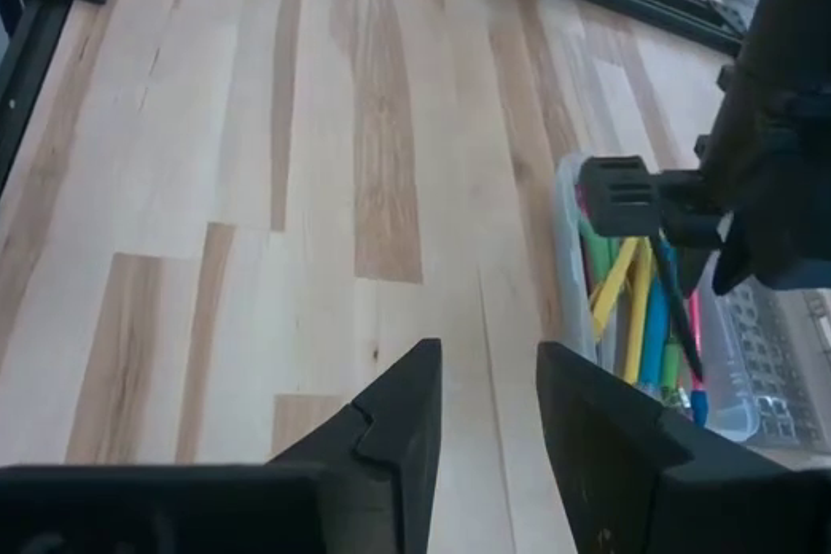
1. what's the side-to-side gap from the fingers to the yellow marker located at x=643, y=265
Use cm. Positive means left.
-14
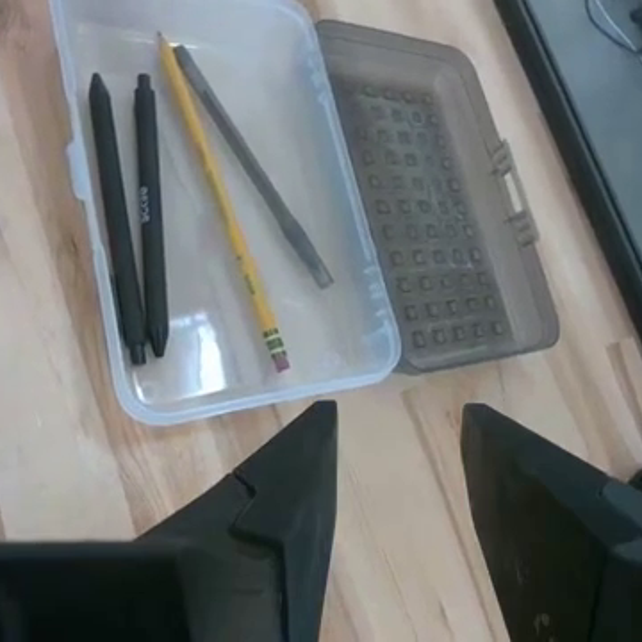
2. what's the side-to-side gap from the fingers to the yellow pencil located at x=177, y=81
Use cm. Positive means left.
+10
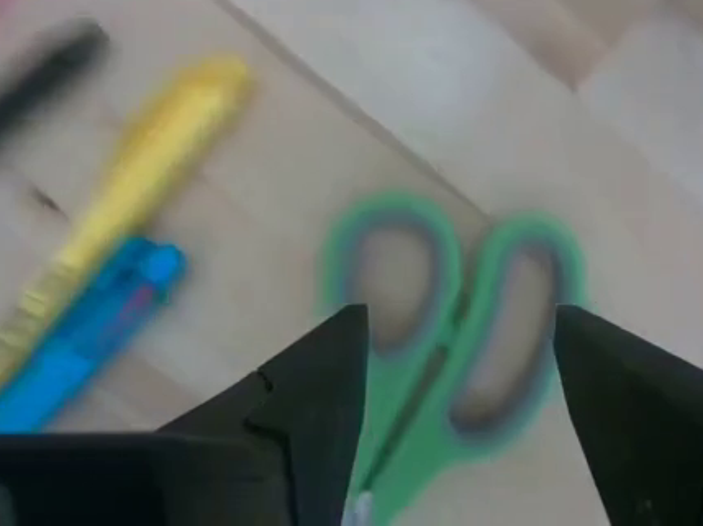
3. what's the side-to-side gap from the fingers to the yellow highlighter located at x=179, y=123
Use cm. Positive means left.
+7
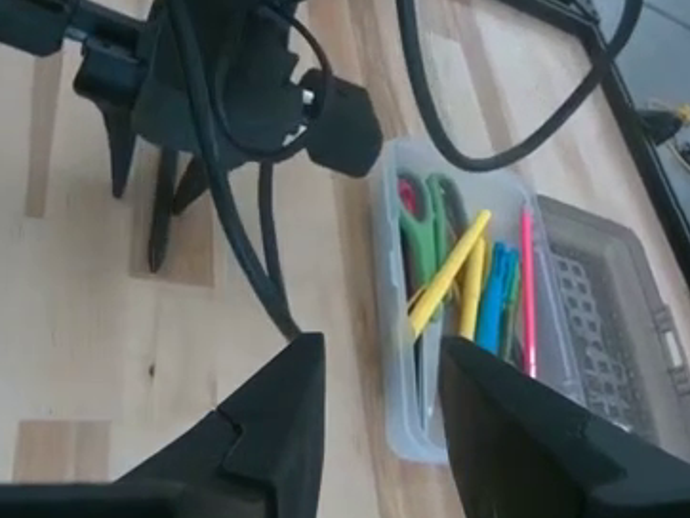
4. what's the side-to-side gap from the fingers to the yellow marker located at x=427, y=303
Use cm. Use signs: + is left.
-5
